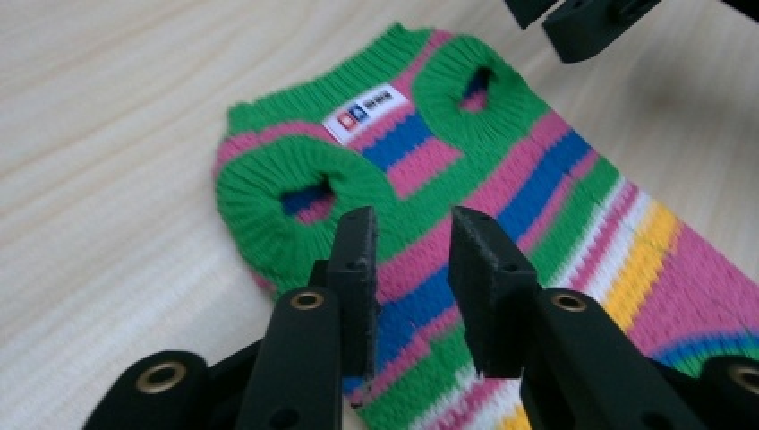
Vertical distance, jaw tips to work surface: 0.04m.
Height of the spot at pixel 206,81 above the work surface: 0.00m.
